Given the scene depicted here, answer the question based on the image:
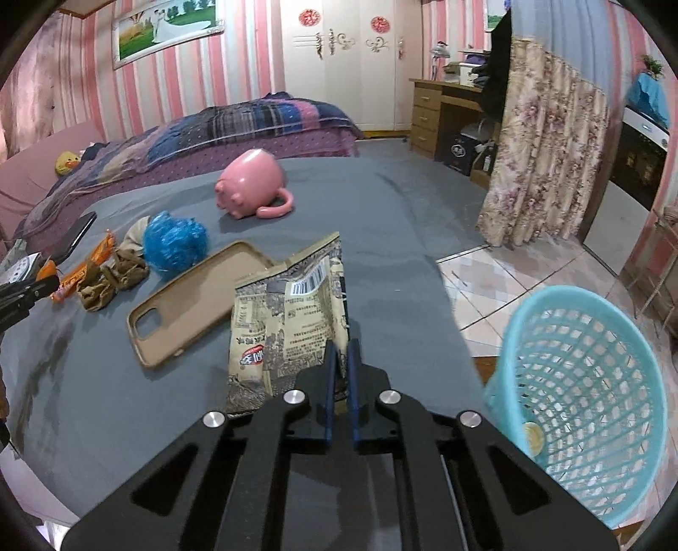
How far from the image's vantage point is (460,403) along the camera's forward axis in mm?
143

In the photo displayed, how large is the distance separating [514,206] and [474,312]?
489 millimetres

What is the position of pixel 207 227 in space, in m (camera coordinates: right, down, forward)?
(-0.168, -0.065, 0.298)

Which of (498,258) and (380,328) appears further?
(498,258)

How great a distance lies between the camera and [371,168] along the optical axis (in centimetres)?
40.7

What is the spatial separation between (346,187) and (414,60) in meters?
3.00

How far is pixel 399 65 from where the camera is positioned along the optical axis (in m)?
2.09

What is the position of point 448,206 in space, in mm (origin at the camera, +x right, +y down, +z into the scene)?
(623, -416, 1378)

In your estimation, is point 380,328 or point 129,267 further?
point 129,267

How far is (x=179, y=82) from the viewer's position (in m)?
1.84

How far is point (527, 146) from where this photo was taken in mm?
689

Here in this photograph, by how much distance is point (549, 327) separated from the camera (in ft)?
0.73

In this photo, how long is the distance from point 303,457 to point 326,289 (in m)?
0.10

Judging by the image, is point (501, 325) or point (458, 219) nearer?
point (501, 325)

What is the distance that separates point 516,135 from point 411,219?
80.4 centimetres

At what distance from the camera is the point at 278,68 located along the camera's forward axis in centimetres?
212.3

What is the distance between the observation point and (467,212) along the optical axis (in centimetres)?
133.6

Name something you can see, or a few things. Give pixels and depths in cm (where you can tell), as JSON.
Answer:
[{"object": "turquoise mesh basket", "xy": [585, 399]}, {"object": "floral curtain", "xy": [538, 157], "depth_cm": 73.6}, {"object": "beige printed snack bag", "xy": [293, 314], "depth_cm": 13.3}]
